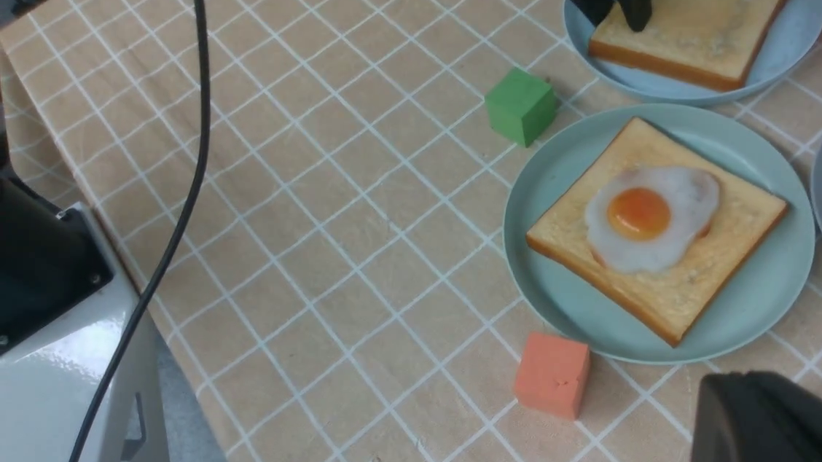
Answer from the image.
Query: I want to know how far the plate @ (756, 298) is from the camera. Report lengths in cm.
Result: I'd estimate 39.5 centimetres.
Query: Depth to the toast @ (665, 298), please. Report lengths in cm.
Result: Its depth is about 39.1 centimetres.
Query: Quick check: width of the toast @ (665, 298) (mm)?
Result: About 114 millimetres.
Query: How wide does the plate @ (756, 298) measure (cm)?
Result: 18.6 centimetres or so.
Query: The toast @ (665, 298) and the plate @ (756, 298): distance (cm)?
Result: My estimate is 5.5 centimetres.
